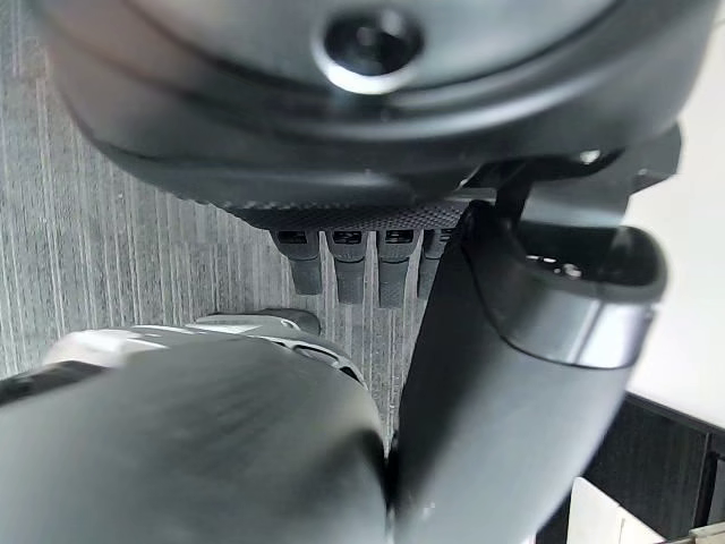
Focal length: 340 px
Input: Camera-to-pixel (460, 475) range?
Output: Roughly 70 mm.
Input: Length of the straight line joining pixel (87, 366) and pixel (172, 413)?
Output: Roughly 28 mm.
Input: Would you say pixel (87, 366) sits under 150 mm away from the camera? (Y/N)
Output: Y.
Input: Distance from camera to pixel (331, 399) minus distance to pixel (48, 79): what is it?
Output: Roughly -393 mm.
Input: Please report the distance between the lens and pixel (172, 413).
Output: Roughly 71 mm.
